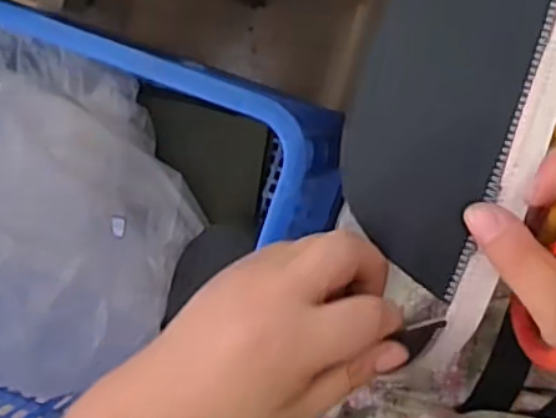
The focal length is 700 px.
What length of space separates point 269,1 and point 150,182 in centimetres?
41.2

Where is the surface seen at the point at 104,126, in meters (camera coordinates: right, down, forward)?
(-0.187, -0.090, 0.794)

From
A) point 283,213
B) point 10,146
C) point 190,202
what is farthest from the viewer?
point 190,202

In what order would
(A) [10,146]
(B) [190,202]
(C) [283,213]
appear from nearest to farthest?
1. (C) [283,213]
2. (A) [10,146]
3. (B) [190,202]

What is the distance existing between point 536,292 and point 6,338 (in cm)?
57.8

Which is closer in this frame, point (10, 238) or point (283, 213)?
point (283, 213)

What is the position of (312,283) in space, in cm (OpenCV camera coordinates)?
(1.5, 3.1, 29.4)

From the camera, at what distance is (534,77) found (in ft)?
0.939

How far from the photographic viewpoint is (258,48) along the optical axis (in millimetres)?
1084

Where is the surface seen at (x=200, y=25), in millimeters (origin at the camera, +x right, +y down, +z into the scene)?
(-122, -294, 1144)

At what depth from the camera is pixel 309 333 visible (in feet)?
0.945

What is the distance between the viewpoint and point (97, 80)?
776 mm

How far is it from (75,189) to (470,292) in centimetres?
50.7

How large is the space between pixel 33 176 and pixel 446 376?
0.434m

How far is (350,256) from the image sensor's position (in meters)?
0.301

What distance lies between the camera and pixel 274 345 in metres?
0.287

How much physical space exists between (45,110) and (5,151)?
0.151 meters

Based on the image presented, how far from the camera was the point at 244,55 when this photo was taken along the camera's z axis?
1.089m

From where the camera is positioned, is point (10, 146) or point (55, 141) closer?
point (10, 146)

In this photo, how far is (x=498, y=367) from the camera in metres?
0.397

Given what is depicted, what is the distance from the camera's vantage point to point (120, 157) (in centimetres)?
79.4

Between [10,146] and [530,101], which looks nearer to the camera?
[530,101]

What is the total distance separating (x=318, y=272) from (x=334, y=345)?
3.1cm
